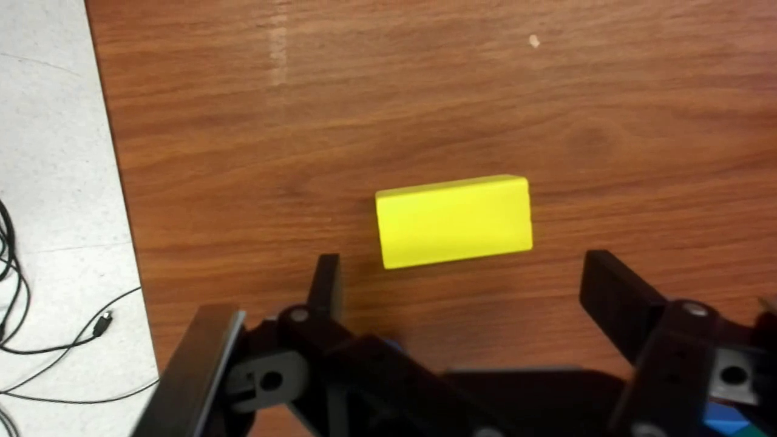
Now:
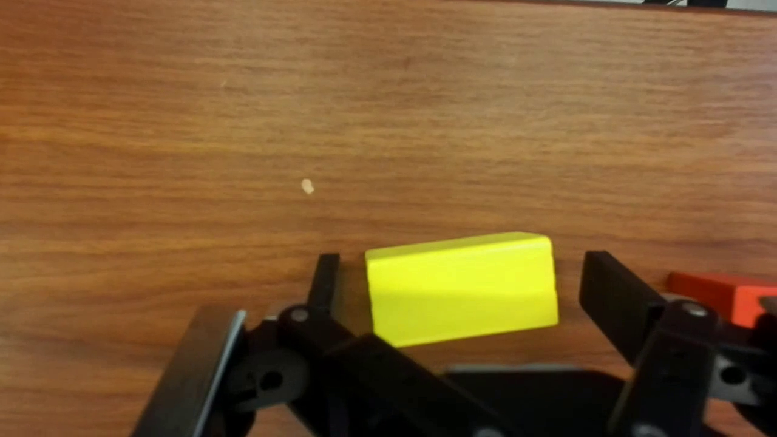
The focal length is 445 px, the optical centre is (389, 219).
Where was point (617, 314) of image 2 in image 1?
on the gripper
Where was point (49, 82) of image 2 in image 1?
out of view
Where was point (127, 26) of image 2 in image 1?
out of view
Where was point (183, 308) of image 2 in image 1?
[434, 173]
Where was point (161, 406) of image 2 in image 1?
on the gripper
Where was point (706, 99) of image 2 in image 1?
out of view
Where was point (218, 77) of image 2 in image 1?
out of view
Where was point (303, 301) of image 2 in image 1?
on the gripper
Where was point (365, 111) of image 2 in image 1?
out of view
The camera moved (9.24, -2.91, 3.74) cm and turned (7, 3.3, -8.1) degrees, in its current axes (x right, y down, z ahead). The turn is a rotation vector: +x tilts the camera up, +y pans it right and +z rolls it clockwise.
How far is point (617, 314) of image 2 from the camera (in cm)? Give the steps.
Same point in image 1: it moves with the camera, so can't triangulate
Depth ≈ 13.8 cm
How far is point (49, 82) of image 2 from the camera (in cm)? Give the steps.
Same point in image 1: out of view, so can't triangulate
Depth ≈ 17.0 cm
